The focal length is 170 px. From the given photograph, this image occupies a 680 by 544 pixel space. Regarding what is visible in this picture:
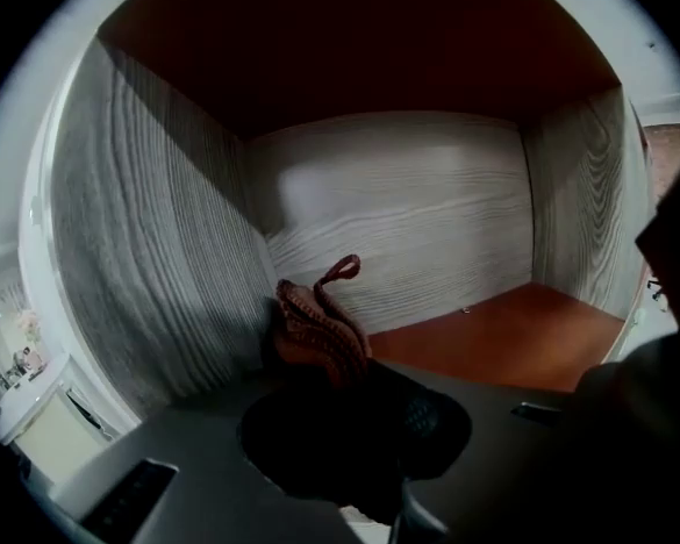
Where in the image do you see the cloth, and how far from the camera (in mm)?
(319, 322), 94 mm

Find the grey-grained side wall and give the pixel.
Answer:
[154, 241]

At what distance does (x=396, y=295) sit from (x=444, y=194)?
0.361 feet

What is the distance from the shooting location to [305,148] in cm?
13.2

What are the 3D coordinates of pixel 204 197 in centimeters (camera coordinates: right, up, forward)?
(-7.5, 4.1, 8.0)

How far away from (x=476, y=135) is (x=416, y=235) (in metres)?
0.13

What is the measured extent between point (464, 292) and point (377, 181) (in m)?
0.15

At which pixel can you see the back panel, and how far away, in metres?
[410,228], 0.152 metres

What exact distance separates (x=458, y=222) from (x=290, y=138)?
176 millimetres

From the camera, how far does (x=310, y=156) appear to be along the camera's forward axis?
0.440 ft

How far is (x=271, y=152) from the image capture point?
0.13m

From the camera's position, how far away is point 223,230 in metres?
0.10

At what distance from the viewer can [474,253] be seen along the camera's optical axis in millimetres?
157

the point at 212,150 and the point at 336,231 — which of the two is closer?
the point at 212,150

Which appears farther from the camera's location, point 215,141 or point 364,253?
point 364,253

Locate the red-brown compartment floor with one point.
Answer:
[505,333]

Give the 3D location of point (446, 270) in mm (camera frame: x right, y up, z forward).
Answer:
(109, 2, 161)

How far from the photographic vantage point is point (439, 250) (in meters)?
0.16

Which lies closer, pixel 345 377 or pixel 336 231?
pixel 345 377

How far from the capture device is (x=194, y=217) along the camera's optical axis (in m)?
0.07

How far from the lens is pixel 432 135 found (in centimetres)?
12.9
